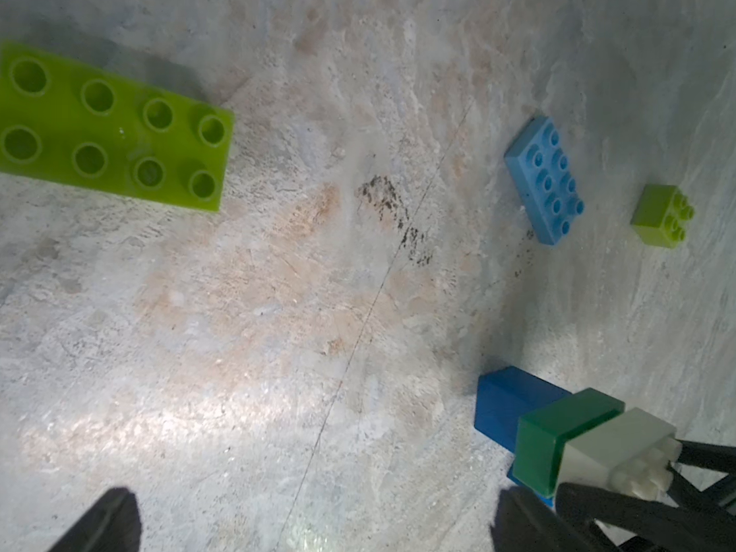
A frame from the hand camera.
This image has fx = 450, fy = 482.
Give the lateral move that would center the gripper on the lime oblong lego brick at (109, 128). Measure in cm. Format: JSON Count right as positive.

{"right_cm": -6.0}

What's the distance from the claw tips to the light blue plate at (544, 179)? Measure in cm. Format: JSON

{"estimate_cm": 20.9}

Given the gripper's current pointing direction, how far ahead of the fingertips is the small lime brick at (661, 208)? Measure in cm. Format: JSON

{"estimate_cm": 22.6}

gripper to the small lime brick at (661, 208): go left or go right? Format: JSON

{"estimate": "right"}

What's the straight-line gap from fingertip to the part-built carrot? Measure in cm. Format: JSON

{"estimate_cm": 16.4}

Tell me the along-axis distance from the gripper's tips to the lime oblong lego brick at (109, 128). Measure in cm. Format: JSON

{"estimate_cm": 6.7}

